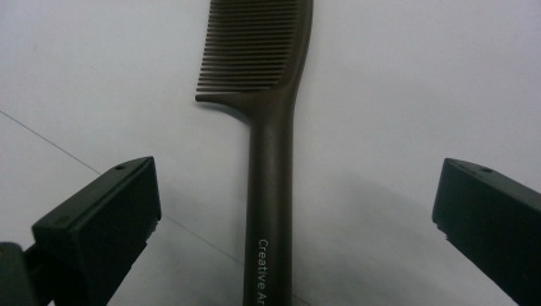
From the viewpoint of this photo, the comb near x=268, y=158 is 113 mm away.
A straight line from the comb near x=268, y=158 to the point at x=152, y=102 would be 65 mm long.
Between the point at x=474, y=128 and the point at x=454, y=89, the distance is 20 mm.
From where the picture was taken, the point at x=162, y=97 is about 133 mm away.
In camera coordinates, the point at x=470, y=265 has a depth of 116 mm.
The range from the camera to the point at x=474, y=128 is 126 mm.
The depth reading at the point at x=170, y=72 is 135 mm.
